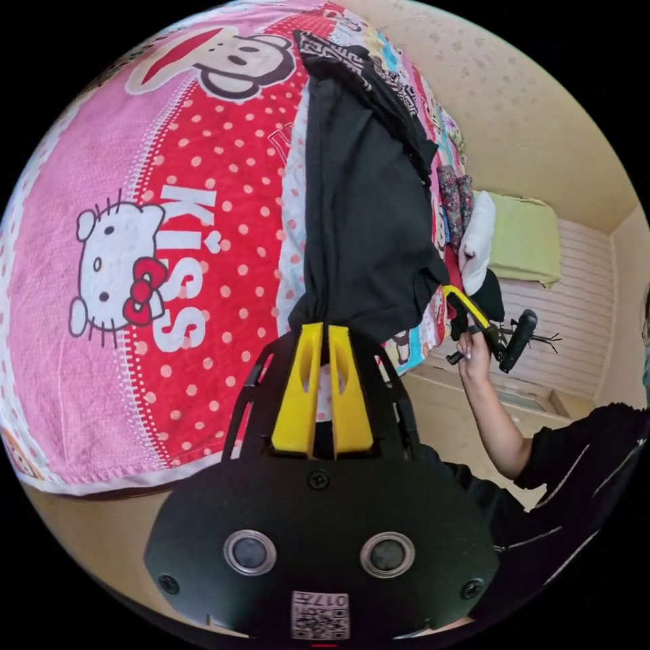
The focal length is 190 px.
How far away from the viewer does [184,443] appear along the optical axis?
0.117 m

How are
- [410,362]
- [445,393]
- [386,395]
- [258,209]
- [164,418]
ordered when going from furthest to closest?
[445,393], [410,362], [258,209], [164,418], [386,395]

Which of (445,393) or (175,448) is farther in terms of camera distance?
(445,393)

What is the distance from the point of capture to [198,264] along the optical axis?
0.112 m

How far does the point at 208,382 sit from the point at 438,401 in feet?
6.183

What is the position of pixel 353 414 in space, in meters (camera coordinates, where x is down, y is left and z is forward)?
(0.033, -0.010, 0.072)

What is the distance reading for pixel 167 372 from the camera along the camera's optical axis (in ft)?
0.344

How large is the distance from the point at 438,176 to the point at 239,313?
78.7cm

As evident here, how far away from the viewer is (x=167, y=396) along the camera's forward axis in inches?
4.13

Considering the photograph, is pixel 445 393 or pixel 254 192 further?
pixel 445 393

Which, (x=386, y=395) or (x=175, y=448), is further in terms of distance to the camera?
(x=175, y=448)

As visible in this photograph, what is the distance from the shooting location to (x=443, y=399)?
1.544m

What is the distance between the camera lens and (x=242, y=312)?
14.3 cm

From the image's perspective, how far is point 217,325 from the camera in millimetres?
129

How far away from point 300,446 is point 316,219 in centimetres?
18.3

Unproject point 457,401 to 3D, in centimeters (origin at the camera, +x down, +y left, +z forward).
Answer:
(63.6, -119.5, 146.4)

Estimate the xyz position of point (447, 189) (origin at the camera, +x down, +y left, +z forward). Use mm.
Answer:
(-507, -428, 489)

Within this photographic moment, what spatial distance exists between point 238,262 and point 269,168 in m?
0.097

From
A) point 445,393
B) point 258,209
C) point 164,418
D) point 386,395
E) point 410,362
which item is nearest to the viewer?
point 386,395

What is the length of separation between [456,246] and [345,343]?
0.775 meters

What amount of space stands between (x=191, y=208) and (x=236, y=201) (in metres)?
0.037

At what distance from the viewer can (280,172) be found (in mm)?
141

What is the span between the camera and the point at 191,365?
118mm
